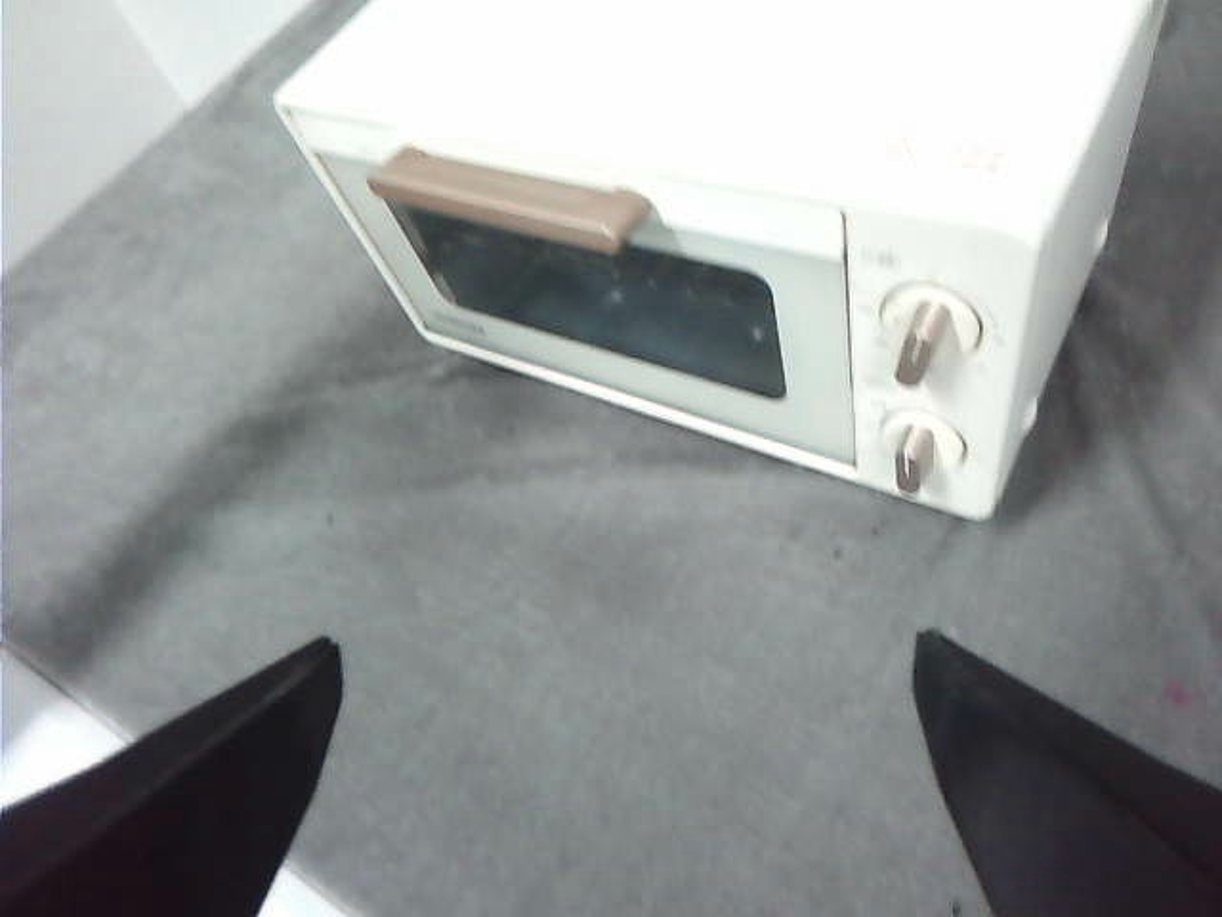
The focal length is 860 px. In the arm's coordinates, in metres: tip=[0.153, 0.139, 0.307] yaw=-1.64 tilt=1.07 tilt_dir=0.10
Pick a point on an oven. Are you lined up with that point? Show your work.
Oven: pixel (762, 211)
Where the gripper would land if lowered vertically: below the image
Error right in the image ~ 0.025 m
Error up in the image ~ 0.220 m
Image right, in the arm's axes = (cos(yaw), sin(yaw)) = (cos(-1.64), sin(-1.64)) = (-0.069, -0.998)
Image up, in the arm's axes = (-sin(yaw), cos(yaw)) = (0.998, -0.069)
Move = error right * image right + error up * image up = 0.025 * (-0.069, -0.998) + 0.220 * (0.998, -0.069) = (0.218, -0.040) m
Goal = tip + move = (0.153, 0.139) + (0.218, -0.040) = (0.371, 0.099) m
Distance to move = sqrt(0.218**2 + (-0.040)**2) = 0.222 m
Lined up (within 0.02 m)? 0.222 >= 0.02, so no
